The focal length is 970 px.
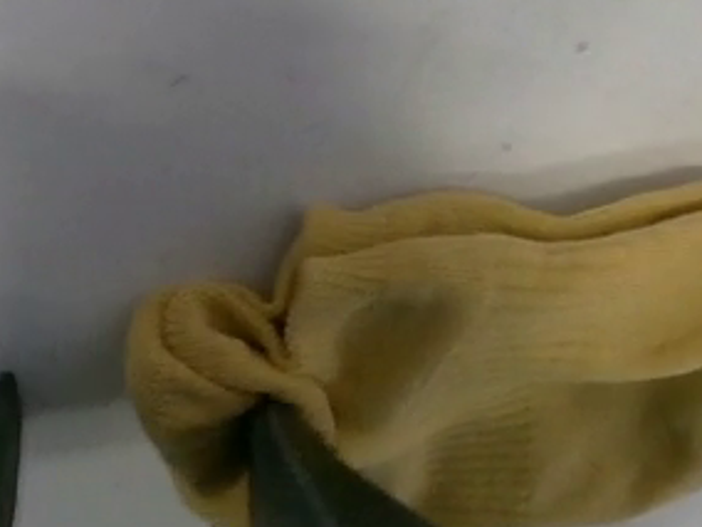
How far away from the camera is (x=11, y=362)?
142 millimetres

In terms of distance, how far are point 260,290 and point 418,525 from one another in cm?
6.3

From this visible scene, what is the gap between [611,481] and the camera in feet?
0.631

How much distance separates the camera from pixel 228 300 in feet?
0.474

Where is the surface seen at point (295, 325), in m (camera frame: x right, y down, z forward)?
(-0.009, 0.009, 0.146)

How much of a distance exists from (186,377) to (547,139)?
0.066m

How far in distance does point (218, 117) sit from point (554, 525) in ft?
0.360

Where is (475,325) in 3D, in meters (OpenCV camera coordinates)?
(0.018, 0.009, 0.152)

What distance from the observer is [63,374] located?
5.79 inches

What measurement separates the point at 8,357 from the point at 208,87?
5.2 centimetres

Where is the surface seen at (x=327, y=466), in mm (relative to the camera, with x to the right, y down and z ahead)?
(-3, 23, 110)

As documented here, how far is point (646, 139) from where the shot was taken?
164 millimetres

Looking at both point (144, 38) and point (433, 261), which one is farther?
point (433, 261)

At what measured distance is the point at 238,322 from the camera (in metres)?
0.145

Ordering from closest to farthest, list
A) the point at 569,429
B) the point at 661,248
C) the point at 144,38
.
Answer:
the point at 144,38, the point at 661,248, the point at 569,429

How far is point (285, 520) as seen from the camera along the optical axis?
0.093 m

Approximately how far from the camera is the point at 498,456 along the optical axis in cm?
18.1

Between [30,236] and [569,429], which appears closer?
[30,236]

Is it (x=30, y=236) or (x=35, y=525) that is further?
(x=35, y=525)

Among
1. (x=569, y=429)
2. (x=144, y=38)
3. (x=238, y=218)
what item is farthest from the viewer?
(x=569, y=429)

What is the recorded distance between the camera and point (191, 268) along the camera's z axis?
0.145 meters

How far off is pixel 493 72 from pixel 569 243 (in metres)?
0.031

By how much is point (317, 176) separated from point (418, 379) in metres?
0.036
